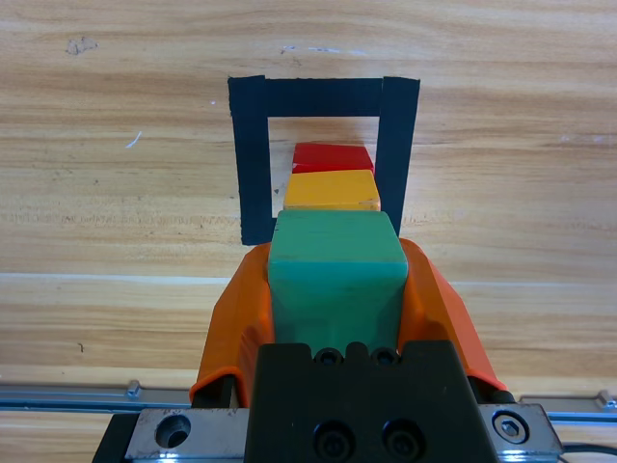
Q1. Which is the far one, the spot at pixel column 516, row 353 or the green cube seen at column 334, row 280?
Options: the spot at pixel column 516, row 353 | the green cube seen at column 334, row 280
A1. the spot at pixel column 516, row 353

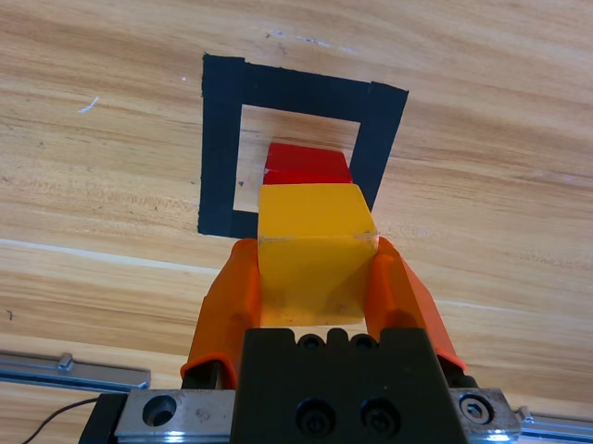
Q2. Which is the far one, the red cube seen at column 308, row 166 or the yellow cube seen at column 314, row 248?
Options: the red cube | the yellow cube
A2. the red cube

